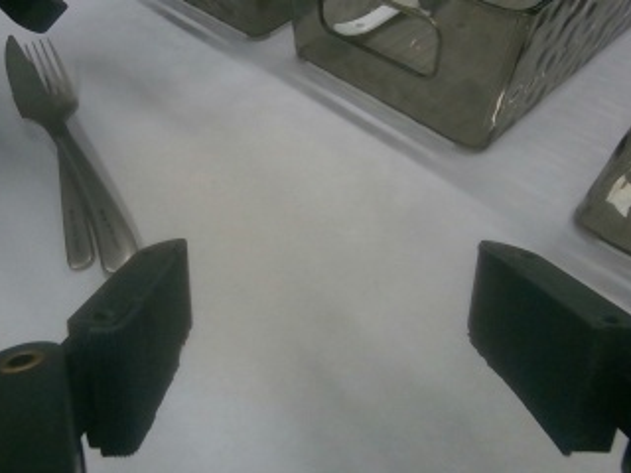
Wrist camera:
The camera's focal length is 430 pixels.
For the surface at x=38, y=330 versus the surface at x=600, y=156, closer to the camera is the surface at x=38, y=330.
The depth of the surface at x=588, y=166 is 22.5 cm.
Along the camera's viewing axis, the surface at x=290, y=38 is 31.3 cm out.
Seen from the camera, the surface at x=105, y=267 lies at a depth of 20.3 cm.
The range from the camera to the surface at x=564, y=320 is 7.4 cm.
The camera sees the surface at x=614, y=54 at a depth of 27.8 cm.
